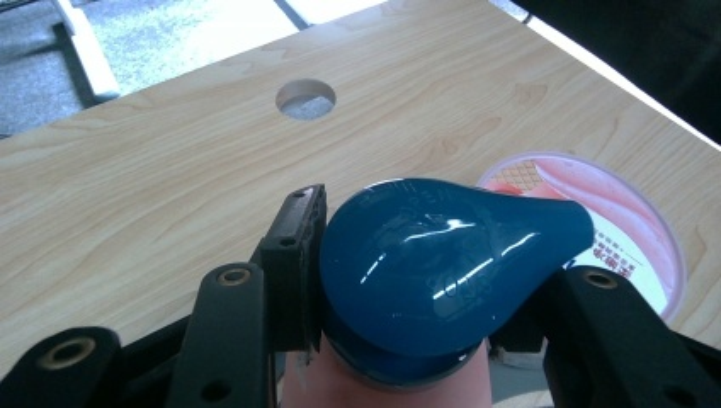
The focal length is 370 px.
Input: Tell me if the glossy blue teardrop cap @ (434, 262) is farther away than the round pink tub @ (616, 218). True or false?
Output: false
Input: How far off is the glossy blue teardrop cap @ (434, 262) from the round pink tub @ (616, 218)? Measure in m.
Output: 0.145 m
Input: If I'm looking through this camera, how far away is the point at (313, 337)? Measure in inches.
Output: 3.3 in
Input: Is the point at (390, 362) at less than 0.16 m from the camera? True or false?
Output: true
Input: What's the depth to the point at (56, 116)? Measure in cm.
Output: 109.7 cm
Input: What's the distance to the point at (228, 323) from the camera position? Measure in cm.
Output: 6.0 cm
